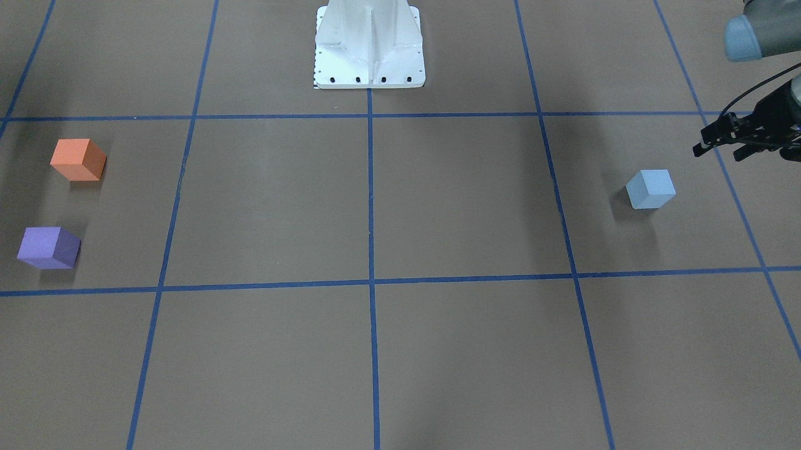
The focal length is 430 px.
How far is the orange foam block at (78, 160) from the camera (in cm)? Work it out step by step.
Endpoints: (78, 139), (78, 180)
True span ~ 8.4 cm
Apparent span = 180 - 139 = 41 px
Depth = focal length * true span / apparent span = 430 * 8.4 / 41 = 88.1 cm
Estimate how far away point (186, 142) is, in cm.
94.2
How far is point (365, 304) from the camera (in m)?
0.814
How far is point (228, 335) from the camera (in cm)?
77.9
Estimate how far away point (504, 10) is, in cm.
115.9
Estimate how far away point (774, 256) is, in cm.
89.3
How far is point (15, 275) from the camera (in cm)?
80.6
